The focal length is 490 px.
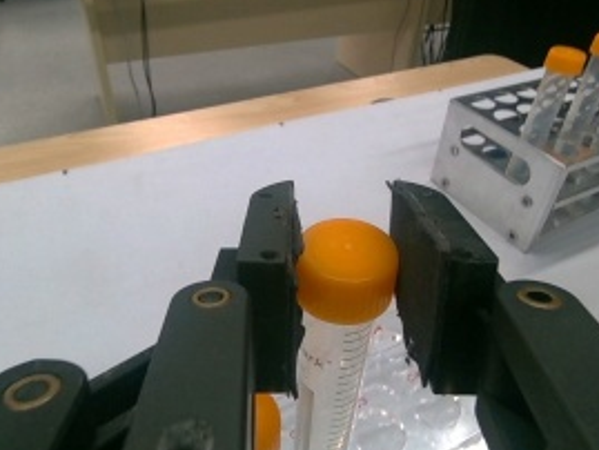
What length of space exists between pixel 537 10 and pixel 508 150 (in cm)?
112.3

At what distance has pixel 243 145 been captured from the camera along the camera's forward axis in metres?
0.436

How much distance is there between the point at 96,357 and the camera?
260 millimetres

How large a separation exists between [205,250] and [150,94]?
1.351 m

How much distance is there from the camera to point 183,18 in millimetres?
1467

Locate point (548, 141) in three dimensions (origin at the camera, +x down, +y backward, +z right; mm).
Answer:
(-54, -313, 162)

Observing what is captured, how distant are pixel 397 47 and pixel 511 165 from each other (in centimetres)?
160.9

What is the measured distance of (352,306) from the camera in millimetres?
95

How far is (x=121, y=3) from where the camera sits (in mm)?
1368

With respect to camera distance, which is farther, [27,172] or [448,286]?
[27,172]

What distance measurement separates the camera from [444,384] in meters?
0.084

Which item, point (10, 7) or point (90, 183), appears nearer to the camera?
point (90, 183)

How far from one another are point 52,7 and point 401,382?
3.642 meters

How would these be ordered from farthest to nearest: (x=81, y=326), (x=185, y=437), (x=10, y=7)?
(x=10, y=7) > (x=81, y=326) > (x=185, y=437)

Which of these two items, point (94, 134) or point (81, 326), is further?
point (94, 134)

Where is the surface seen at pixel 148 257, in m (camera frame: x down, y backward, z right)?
(0.021, -0.321, -0.101)

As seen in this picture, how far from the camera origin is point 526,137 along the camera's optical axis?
316 mm

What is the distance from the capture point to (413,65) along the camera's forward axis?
184.6 centimetres

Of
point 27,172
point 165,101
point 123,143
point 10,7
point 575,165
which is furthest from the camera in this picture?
point 10,7

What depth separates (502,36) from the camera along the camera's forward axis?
4.509 feet

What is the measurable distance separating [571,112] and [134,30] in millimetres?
1372

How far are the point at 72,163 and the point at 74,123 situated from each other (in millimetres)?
1639

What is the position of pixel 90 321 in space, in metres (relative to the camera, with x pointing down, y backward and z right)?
(0.056, -0.278, -0.121)
